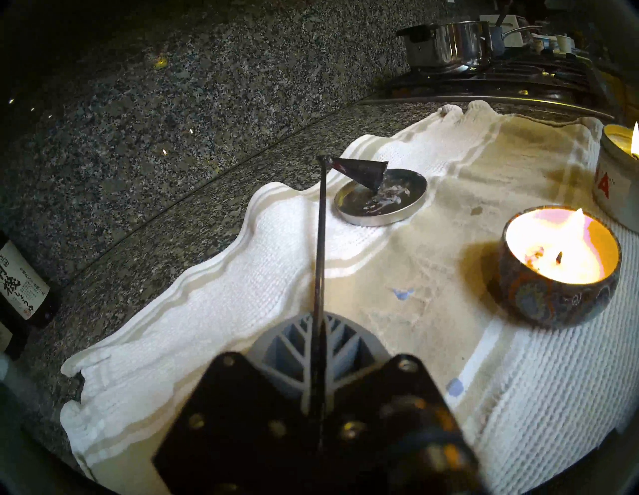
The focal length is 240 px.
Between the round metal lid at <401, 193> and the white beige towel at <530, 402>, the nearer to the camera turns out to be the white beige towel.
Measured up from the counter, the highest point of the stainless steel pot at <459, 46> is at 13.0 centimetres.
